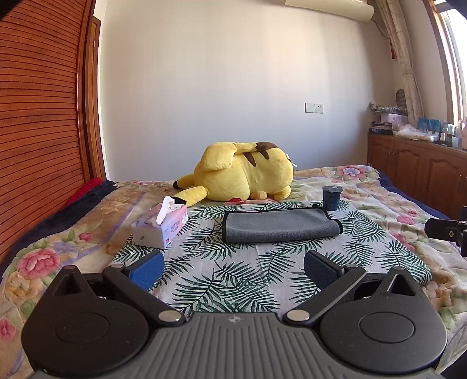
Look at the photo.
**Teleop here, how wide is the yellow plush toy so I can set the jaws? Use cm.**
About 20.9 cm.

**Depth to the yellow plush toy, please. Use cm.**
About 76.2 cm.

**How much distance separates the camera from the tissue box at 148,236? Use cm.**
About 45.5 cm.

**For this image, determine the depth of the grey towel. Use cm.**
About 53.0 cm.

